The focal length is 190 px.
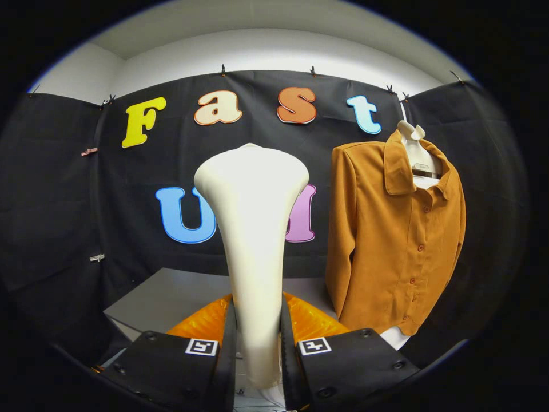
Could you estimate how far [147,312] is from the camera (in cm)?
28.5

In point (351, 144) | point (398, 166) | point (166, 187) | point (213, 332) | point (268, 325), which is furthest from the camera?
point (166, 187)

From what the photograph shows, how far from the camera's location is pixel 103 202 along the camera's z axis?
76.7cm

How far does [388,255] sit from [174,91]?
124.5 cm

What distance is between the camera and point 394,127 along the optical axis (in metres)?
0.90

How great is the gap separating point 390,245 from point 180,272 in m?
0.59

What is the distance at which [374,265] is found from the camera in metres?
0.33

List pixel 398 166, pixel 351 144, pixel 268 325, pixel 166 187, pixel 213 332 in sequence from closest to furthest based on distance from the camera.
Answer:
pixel 213 332 → pixel 268 325 → pixel 398 166 → pixel 351 144 → pixel 166 187

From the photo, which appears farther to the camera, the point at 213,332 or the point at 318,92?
the point at 318,92

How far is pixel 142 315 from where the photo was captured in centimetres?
26.7

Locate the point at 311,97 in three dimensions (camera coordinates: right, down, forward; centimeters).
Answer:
(21.8, -67.8, 84.7)

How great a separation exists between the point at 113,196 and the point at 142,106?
25.11 inches

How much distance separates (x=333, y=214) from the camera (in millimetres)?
360

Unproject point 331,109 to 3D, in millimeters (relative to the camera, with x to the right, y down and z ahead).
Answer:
(325, -608, 863)

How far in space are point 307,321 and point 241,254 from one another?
6.3cm

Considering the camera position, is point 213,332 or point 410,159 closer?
point 213,332

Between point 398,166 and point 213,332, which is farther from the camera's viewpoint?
point 398,166

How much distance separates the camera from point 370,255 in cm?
32.6

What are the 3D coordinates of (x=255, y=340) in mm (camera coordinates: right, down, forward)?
(-10, 104, 94)

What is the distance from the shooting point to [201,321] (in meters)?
0.08

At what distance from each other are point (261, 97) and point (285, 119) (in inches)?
7.59

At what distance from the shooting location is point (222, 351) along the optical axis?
5.8cm

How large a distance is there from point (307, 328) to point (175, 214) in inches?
35.67
